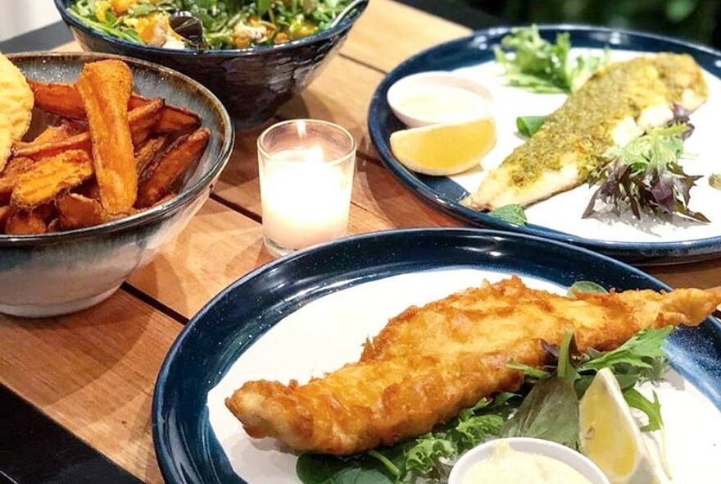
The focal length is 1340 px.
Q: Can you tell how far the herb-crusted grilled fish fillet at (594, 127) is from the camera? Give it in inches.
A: The herb-crusted grilled fish fillet at (594, 127) sits about 32.7 in away.
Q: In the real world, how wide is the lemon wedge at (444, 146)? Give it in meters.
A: My estimate is 0.030 m.
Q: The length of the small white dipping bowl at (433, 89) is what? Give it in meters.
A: My estimate is 0.068 m.
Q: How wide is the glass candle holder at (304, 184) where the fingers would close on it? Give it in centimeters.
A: Probably around 5.0 cm.
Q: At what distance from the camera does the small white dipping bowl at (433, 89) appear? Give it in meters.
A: Maybe 0.868 m.
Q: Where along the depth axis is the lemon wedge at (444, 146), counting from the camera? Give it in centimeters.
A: I'd estimate 78.3 cm.
